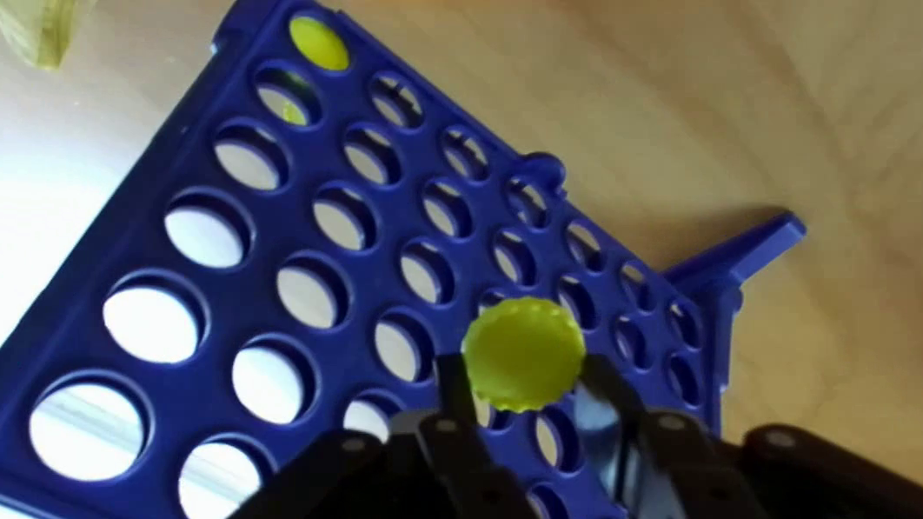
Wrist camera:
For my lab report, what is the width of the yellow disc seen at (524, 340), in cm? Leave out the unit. 3.0
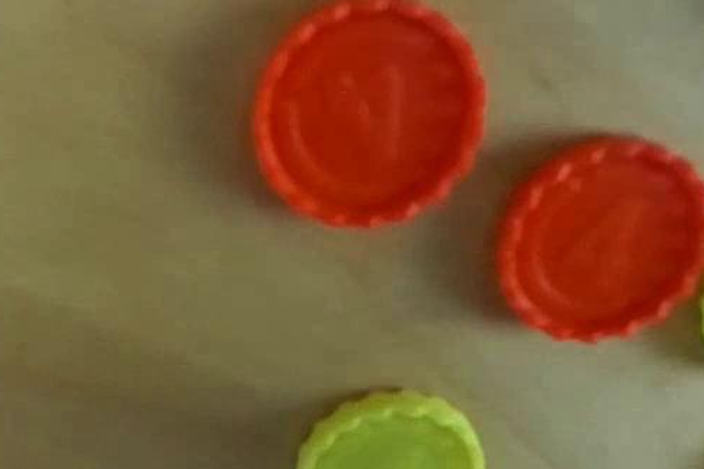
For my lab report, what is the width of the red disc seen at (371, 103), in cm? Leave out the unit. 3.1
